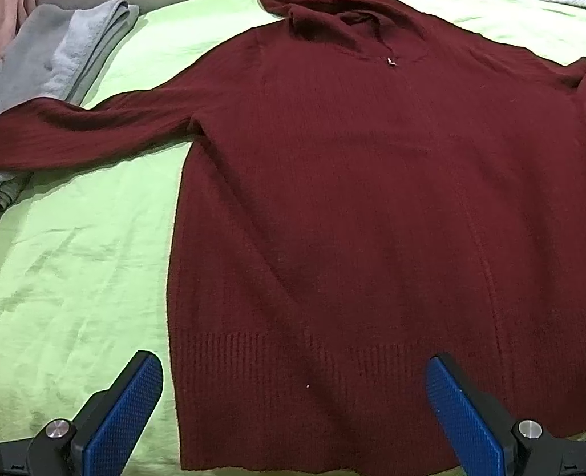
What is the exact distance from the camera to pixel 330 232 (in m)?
0.246

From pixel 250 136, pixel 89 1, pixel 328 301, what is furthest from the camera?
pixel 89 1

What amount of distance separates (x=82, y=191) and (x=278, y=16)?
396mm

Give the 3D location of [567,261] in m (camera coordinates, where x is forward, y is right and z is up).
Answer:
(0.214, 0.215, -0.015)

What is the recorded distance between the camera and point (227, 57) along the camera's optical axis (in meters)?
0.412

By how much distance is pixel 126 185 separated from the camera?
31.3 centimetres

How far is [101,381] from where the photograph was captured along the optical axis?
20.5 centimetres

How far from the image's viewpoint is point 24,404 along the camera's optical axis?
0.193 m

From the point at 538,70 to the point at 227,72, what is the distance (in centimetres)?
41.4

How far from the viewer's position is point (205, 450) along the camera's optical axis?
0.174 meters

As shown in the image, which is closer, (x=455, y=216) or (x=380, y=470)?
(x=380, y=470)

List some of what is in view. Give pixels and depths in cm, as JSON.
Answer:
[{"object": "maroon hooded cardigan", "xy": [414, 216], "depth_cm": 25.2}, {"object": "lime-green bed sheet", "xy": [32, 285], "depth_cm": 25.2}, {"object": "folded grey garment", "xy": [60, 44], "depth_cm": 44.7}]

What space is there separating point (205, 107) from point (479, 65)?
1.163 ft

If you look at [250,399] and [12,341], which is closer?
[250,399]

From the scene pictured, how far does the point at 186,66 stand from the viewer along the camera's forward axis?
433 mm

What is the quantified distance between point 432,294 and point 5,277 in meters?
0.377

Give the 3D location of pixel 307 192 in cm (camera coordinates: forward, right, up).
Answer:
(26.8, 1.1, 3.5)

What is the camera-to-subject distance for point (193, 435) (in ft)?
0.583
